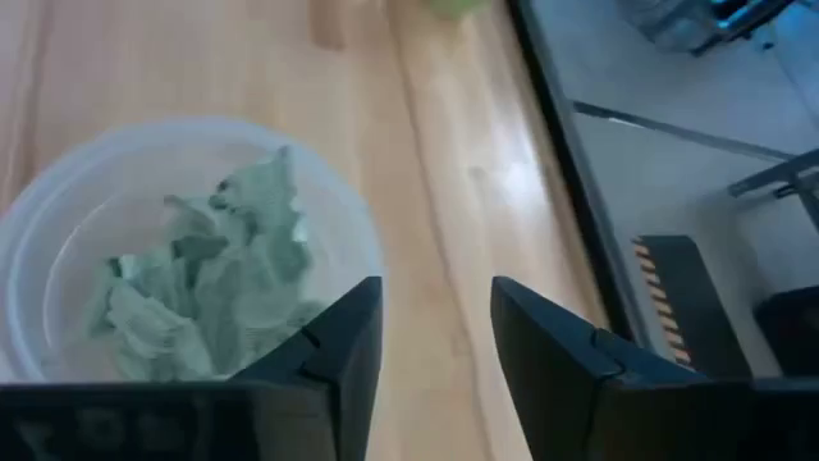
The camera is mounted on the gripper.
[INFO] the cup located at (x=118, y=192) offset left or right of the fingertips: 0.103 metres left
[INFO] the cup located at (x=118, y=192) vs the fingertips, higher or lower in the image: higher
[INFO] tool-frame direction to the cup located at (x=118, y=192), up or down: up
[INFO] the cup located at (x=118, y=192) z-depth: 0.132 metres
